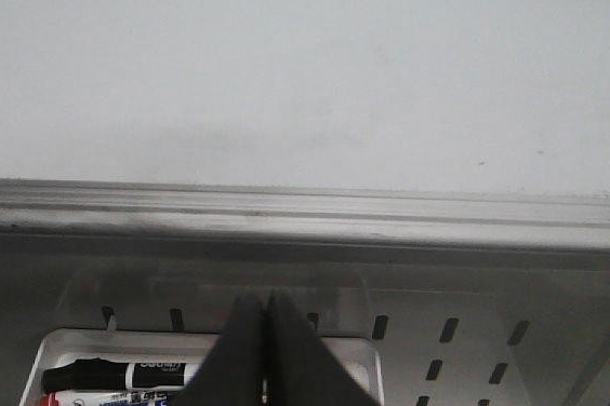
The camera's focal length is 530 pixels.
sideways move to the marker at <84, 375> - Left: 10 centimetres
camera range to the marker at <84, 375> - 31 centimetres
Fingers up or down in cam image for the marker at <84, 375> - Down
